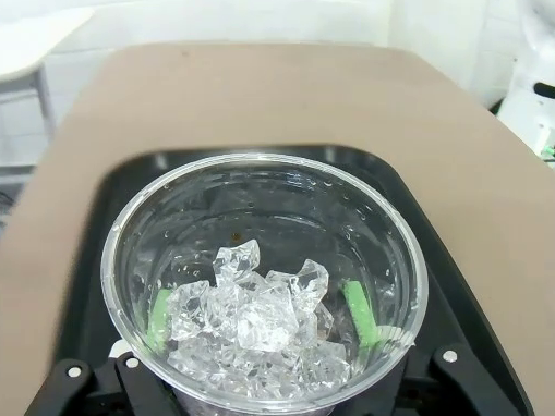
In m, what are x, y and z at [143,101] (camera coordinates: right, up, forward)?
(-0.161, 0.127, 0.445)

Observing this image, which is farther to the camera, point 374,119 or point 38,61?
point 38,61

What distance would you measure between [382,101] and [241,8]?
3.265ft

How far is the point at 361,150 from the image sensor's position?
360mm

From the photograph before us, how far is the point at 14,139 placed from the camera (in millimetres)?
1458

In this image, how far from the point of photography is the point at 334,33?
1.358m

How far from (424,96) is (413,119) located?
0.095m

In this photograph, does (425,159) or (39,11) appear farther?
(39,11)

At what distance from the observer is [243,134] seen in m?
0.396

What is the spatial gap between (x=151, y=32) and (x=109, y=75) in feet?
2.972

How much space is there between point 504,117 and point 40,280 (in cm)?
75.3

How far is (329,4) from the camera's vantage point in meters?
1.289

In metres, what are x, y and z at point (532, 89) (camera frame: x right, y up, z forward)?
(0.446, 0.203, 0.569)

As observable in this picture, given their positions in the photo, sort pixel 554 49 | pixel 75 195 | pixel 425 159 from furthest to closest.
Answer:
1. pixel 554 49
2. pixel 425 159
3. pixel 75 195

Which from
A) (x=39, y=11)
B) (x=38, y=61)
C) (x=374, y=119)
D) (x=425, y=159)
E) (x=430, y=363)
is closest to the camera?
(x=430, y=363)

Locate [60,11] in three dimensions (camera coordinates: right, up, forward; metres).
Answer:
(-0.789, 0.711, 1.161)

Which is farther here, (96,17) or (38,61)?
(96,17)

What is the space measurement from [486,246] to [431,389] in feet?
0.780

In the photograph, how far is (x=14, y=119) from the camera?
4.604ft

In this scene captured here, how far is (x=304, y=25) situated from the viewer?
4.364 feet

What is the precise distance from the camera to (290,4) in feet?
4.182

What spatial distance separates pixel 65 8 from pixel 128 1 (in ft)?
0.794

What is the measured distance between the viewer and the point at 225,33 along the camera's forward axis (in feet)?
4.318
